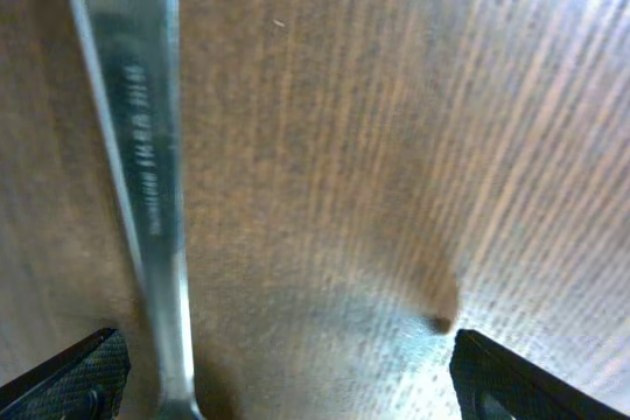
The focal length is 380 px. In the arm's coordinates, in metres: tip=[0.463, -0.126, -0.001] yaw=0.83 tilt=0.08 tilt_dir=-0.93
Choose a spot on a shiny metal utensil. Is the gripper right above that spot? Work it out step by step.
Shiny metal utensil: at (128, 29)
Going straight down, the gripper lands at: (284, 330)
Error right in the image ≈ -0.027 m
Error up in the image ≈ 0.071 m
Image right, in the arm's axes = (cos(yaw), sin(yaw)) = (cos(0.83), sin(0.83)) = (0.675, 0.738)
Image up, in the arm's axes = (-sin(yaw), cos(yaw)) = (-0.738, 0.675)
Move = error right × image right + error up × image up = -0.027 × (0.675, 0.738) + 0.071 × (-0.738, 0.675) = (-0.071, 0.028) m
New position = tip + move = (0.463, -0.126) + (-0.071, 0.028) = (0.392, -0.098) m
Length of the move = √((-0.071)² + 0.028²) = 0.076 m
Lined up (within 0.02 m)? 0.076 ≥ 0.02, so no
